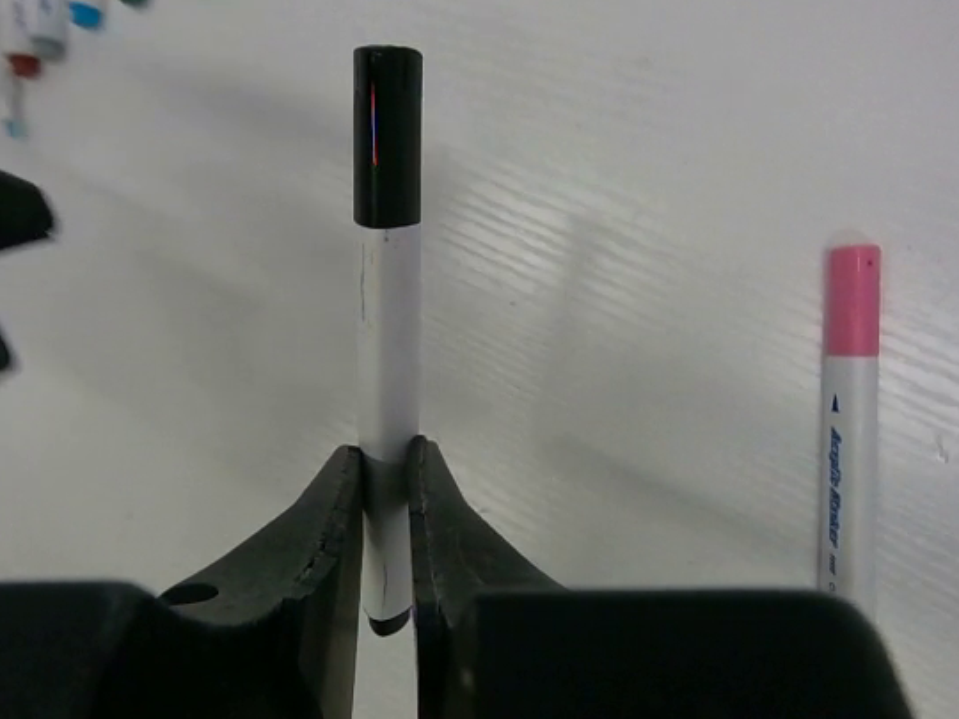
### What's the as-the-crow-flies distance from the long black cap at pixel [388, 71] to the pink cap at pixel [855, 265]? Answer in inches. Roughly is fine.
About 6 in.

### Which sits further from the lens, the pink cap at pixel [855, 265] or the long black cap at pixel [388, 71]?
Farther: the pink cap

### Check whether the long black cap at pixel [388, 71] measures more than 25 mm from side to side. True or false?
False

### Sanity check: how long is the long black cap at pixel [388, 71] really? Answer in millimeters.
Approximately 29 mm.

